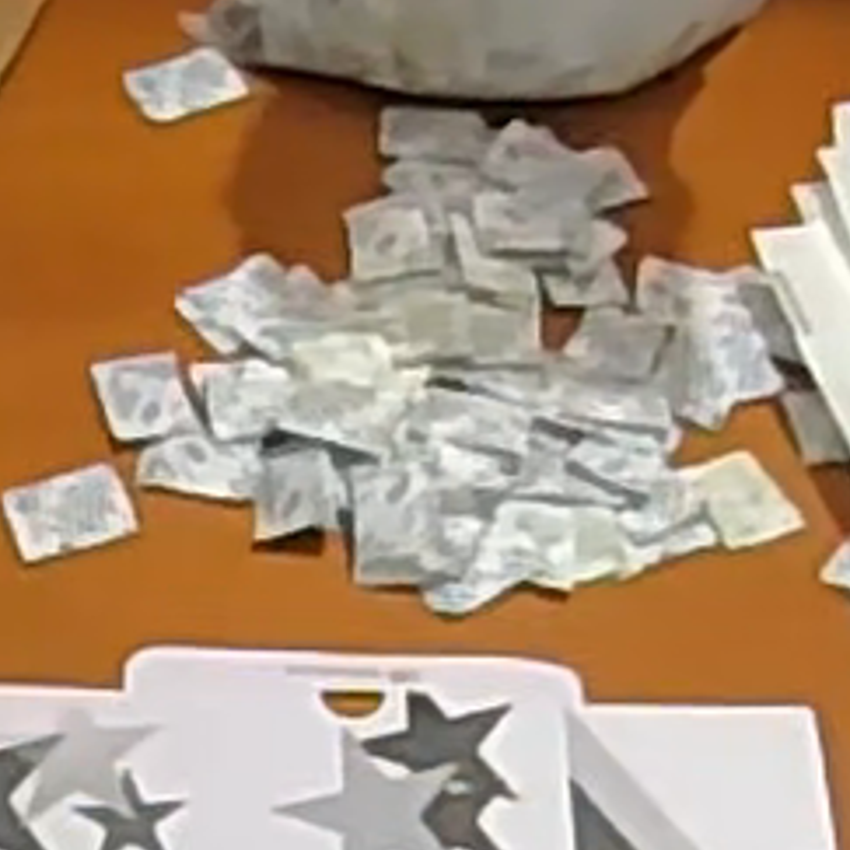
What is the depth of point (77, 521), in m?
0.759
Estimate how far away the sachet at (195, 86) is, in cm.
89.2
